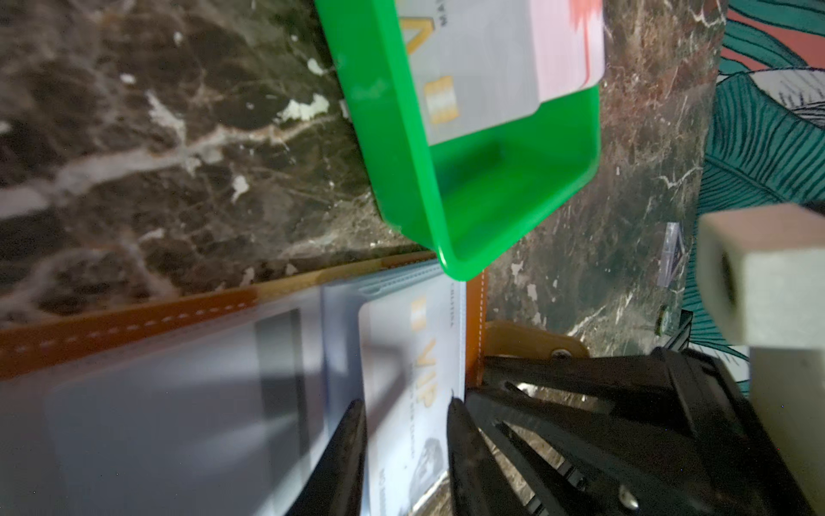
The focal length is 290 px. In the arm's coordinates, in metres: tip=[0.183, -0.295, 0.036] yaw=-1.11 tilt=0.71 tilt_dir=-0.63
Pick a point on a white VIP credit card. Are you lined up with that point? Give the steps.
White VIP credit card: pixel (468, 40)
Where the gripper would land if lowered vertically: (387, 403)
Gap right in the image ~ 0.017 m
Gap up in the image ~ 0.106 m
Image right, in the arm's axes = (cos(yaw), sin(yaw)) = (cos(-1.11), sin(-1.11)) = (0.445, -0.896)
Image up, in the arm's axes = (-sin(yaw), cos(yaw)) = (0.896, 0.445)
Move = gap right * image right + gap up * image up = 0.017 * (0.445, -0.896) + 0.106 * (0.896, 0.445) = (0.103, 0.032) m
Goal = tip + move = (0.183, -0.295) + (0.103, 0.032) = (0.286, -0.263) m
Distance to move = sqrt(0.103**2 + 0.032**2) = 0.108 m
Lined up (within 0.02 m)? 0.108 >= 0.02, so no
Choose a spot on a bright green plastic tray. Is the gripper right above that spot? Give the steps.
Bright green plastic tray: pixel (431, 188)
Where the gripper would land if lowered vertically: (387, 403)
Gap right in the image ~ -0.003 m
Gap up in the image ~ 0.068 m
Image right, in the arm's axes = (cos(yaw), sin(yaw)) = (cos(-1.11), sin(-1.11)) = (0.445, -0.896)
Image up, in the arm's axes = (-sin(yaw), cos(yaw)) = (0.896, 0.445)
Move = gap right * image right + gap up * image up = -0.003 * (0.445, -0.896) + 0.068 * (0.896, 0.445) = (0.060, 0.033) m
Goal = tip + move = (0.183, -0.295) + (0.060, 0.033) = (0.243, -0.262) m
Distance to move = sqrt(0.060**2 + 0.033**2) = 0.068 m
Lined up (within 0.02 m)? 0.068 >= 0.02, so no
